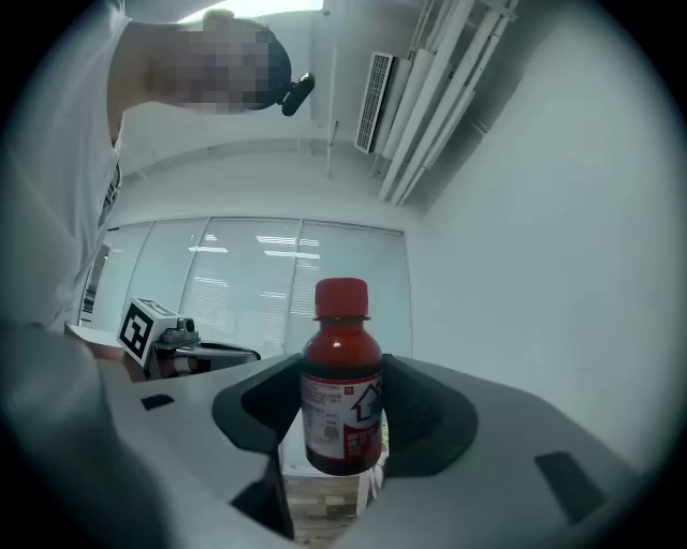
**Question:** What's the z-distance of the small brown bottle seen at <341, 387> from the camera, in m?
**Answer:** 0.075 metres, roughly.

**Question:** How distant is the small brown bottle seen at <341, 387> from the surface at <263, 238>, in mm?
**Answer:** Roughly 1574 millimetres in a straight line.

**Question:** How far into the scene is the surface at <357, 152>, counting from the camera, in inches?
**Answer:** I'd say 72.2 inches.

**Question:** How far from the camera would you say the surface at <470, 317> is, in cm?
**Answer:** I'd say 93.3 centimetres.

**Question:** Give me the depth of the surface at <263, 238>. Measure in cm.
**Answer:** It's roughly 140.1 centimetres from the lens.

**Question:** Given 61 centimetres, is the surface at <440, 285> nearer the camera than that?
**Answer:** no

